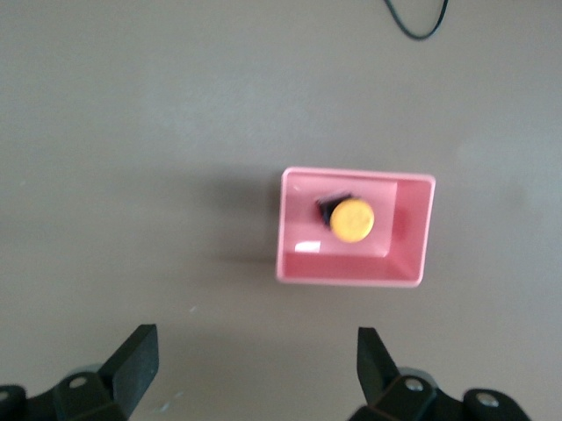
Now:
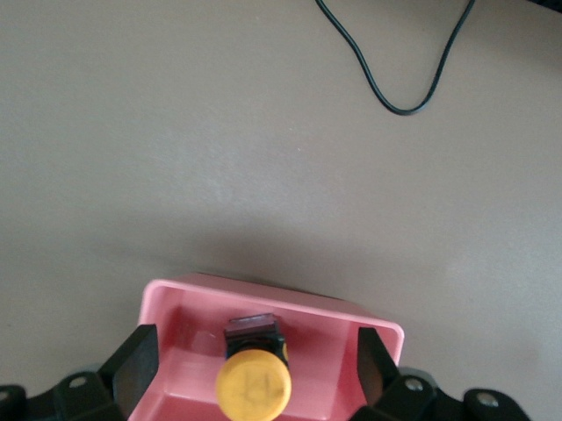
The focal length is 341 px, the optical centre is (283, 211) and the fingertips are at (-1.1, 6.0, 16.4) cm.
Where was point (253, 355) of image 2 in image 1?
[349, 201]
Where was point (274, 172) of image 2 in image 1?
[334, 95]
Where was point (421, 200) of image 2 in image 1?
[438, 101]
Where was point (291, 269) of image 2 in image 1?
[354, 161]
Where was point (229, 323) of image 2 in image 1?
[320, 200]
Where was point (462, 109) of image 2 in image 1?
[464, 28]
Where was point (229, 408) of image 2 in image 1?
[341, 232]
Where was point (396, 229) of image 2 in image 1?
[421, 124]
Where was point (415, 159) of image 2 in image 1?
[432, 71]
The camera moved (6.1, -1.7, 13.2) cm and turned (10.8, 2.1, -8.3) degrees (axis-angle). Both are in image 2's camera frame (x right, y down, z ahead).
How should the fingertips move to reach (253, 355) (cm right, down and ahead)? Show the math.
Match in image 1: (349, 201)
Lens distortion: small
Corrected for the turn = (349, 201) rotated by (-10.8, -2.1, 8.3) degrees = (333, 274)
Shift in y = 274 - 355 = -81 px
Pixels from centre = 274 - 211 = 63 px
Depth = (focal length * move down - pixels from centre * move ahead) / shift = (341 * (-1.7) - 63 * 13.2) / (-81) = (-579.7 - 831.6) / (-81) = -1411.3 / (-81) = 17.4 cm
Right of the camera = (x - centre x) * depth / focal length = (253 - 283) * 17.4 / 341 = -1.5 cm
Down from the camera = (y - centre y) * depth / focal length = (355 - 211) * 17.4 / 341 = 7.3 cm
From the fingertips = (right, down, depth) - fingertips = (-1.5, 7.3, 17.4) - (-1.1, 6.0, 16.4) = (-0.4, 1.3, 1.0) cm
If I closed now, would that point be between the fingertips? maybe
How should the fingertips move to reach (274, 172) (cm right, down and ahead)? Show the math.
Match in image 1: (334, 95)
Lens distortion: small
Corrected for the turn = (334, 95) rotated by (-10.8, -2.1, 8.3) degrees = (330, 171)
Shift in x = 330 - 274 = 56 px
Pixels from centre = 330 - 283 = 47 px
Depth = (focal length * move right - pixels from centre * move ahead) / shift = (341 * 6.1 - 47 * 13.2) / 56 = (2080.1 - 620.4) / 56 = 1459.7 / 56 = 26.1 cm
Right of the camera = (x - centre x) * depth / focal length = (274 - 283) * 26.1 / 341 = -0.7 cm
Down from the camera = (y - centre y) * depth / focal length = (172 - 211) * 26.1 / 341 = -3.0 cm
From the fingertips = (right, down, depth) - fingertips = (-0.7, -3.0, 26.1) - (-1.1, 6.0, 16.4) = (0.4, -9.0, 9.7) cm
If I closed now, would that point be between the fingertips? no
